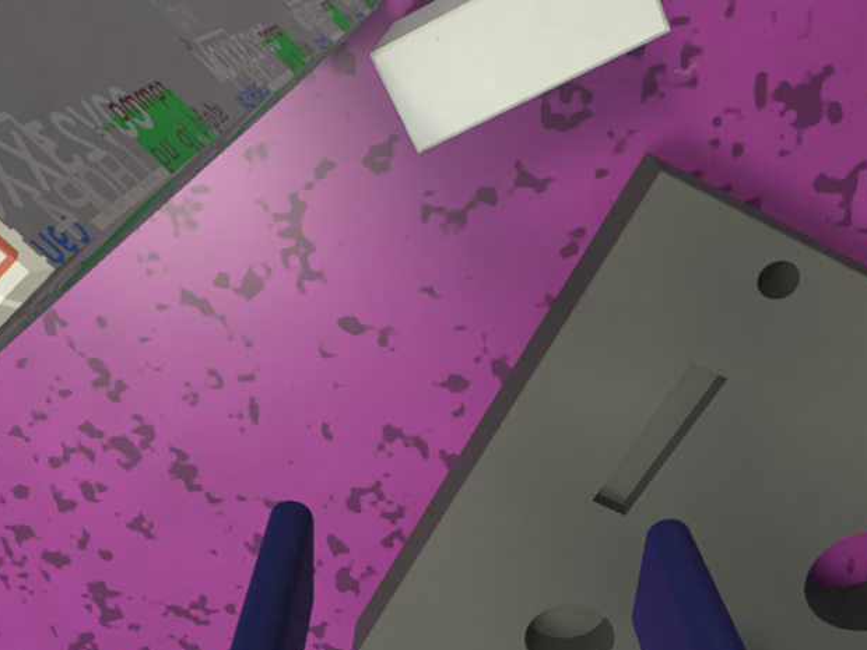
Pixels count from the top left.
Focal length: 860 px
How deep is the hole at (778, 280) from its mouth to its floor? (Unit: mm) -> 19 mm
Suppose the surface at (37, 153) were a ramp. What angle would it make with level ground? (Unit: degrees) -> 90°
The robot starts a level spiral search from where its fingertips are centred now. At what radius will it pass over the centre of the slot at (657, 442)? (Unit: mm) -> 87 mm
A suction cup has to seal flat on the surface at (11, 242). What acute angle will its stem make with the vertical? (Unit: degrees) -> 45°
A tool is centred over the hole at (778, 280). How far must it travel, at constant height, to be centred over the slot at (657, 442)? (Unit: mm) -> 60 mm
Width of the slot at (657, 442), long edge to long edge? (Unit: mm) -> 12 mm
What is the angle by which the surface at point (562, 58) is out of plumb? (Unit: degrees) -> 90°
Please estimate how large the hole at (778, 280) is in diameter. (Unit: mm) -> 12 mm
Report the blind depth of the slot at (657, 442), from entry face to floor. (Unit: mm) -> 6 mm
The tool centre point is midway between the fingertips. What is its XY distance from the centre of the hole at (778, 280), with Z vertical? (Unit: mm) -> 87 mm
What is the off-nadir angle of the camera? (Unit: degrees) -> 24°
